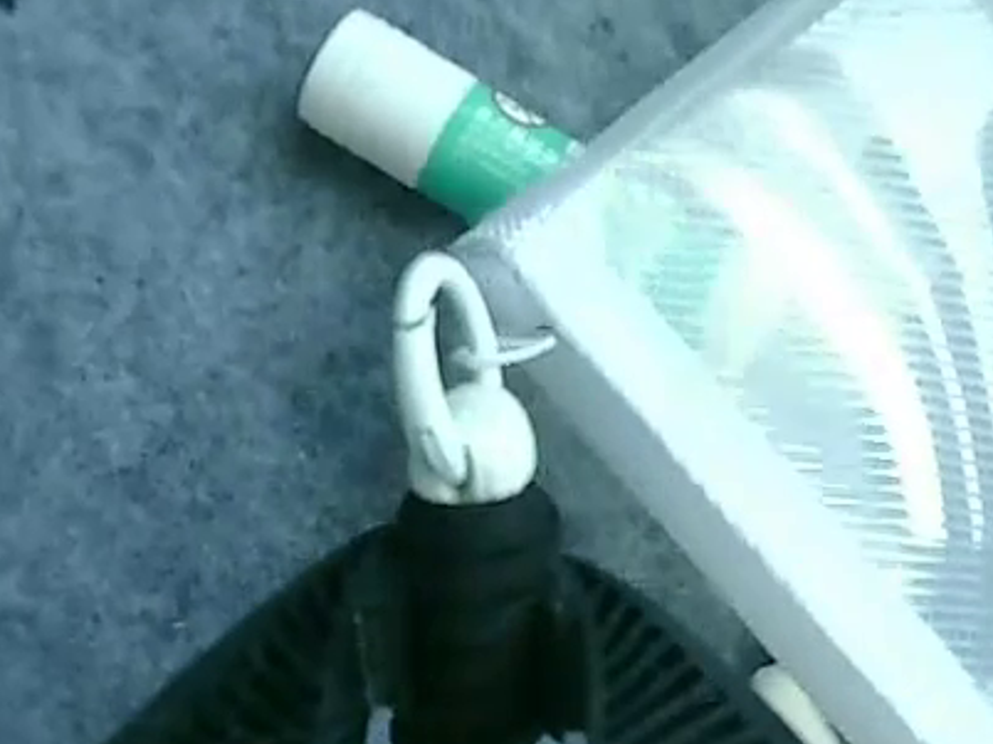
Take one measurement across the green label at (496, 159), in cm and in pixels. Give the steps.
Real span ≈ 1.8 cm
Endpoints: (462, 213), (528, 111)
Span in pixels = √((528 − 462)² + (213 − 111)²) = 121 px
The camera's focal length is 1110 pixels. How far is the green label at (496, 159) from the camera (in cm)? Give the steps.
Depth = focal length × real span ÷ span in pixels = 1110 × 1.8 ÷ 121 = 16.5 cm
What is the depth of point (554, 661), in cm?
11.8
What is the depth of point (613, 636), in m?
0.111
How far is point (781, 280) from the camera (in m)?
0.178
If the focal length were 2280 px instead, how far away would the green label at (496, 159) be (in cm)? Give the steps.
Depth = focal length × real span ÷ span in pixels = 2280 × 1.8 ÷ 121 = 33.9 cm
